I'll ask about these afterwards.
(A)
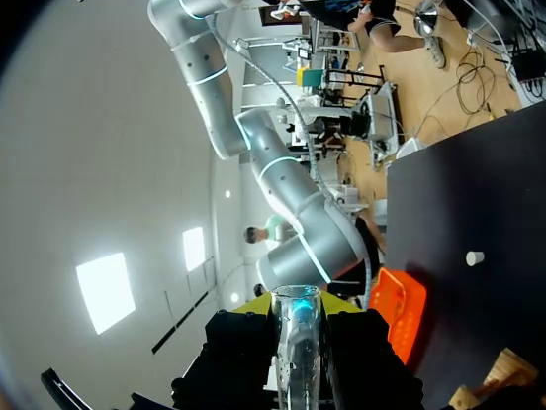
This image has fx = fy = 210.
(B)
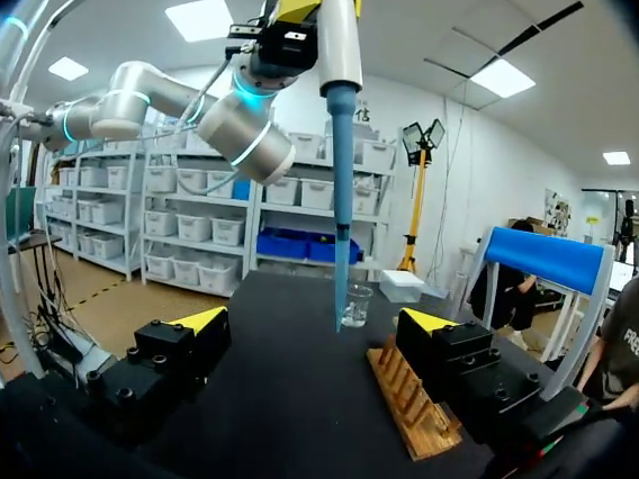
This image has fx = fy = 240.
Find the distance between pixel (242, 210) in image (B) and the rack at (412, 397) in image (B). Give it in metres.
2.42 metres
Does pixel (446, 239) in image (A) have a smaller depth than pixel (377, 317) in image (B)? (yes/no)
Yes
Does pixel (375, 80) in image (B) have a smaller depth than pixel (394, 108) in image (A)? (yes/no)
No
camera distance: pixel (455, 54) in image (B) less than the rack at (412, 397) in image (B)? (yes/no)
No
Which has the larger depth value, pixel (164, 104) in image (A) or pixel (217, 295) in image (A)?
Pixel (217, 295) in image (A)
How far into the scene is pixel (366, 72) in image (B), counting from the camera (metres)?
2.22 metres
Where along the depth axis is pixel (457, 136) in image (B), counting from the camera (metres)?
2.43 metres
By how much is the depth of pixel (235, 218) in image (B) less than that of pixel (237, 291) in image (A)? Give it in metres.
2.32 metres
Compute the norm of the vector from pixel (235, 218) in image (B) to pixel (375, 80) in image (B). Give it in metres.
2.26 metres
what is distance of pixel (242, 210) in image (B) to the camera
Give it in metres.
2.41 metres
